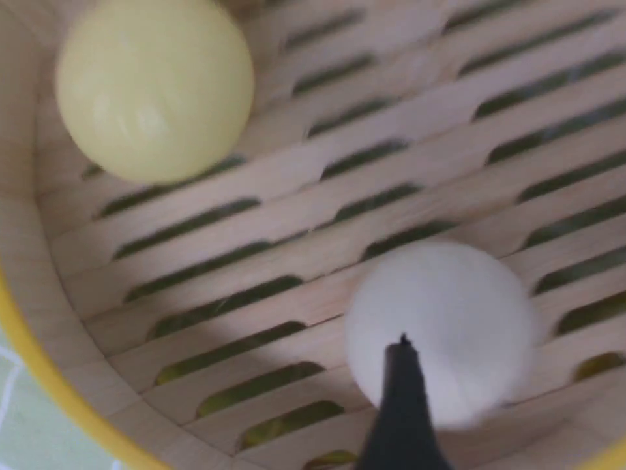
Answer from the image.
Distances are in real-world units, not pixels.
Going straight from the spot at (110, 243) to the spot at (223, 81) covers 3 inches.
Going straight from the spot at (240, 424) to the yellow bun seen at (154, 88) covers 4 inches.
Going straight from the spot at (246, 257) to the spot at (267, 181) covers 1 inch.
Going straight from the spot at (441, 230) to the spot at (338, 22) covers 3 inches.
